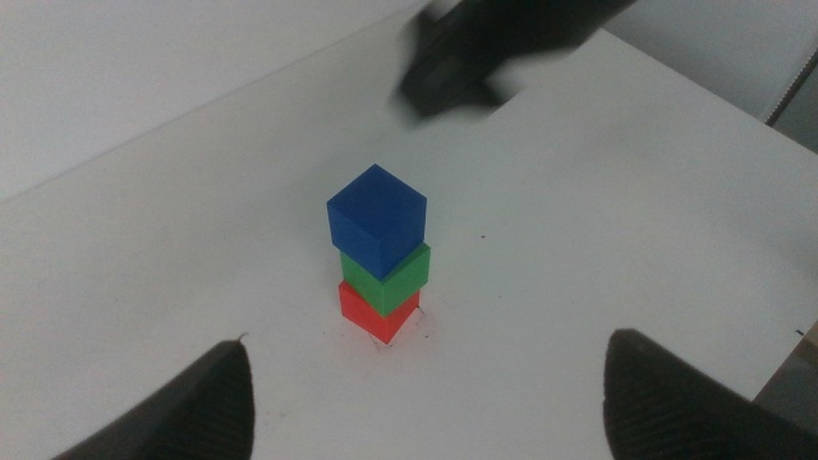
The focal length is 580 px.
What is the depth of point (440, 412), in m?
0.461
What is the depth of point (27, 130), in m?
0.559
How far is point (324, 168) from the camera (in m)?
0.615
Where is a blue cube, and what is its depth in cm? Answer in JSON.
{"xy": [376, 210], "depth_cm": 39.8}
